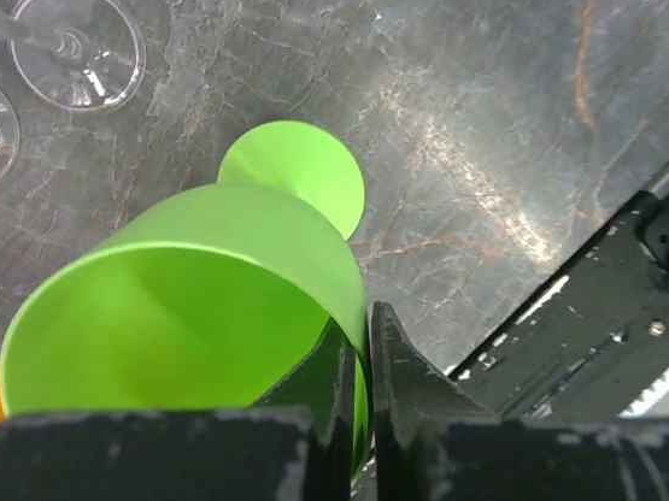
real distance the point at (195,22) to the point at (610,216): 27.8 cm
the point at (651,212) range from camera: 32.7 cm
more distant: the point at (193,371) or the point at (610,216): the point at (610,216)
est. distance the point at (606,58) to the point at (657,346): 20.0 cm
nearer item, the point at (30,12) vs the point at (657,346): the point at (30,12)
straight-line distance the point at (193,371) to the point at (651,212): 30.8 cm
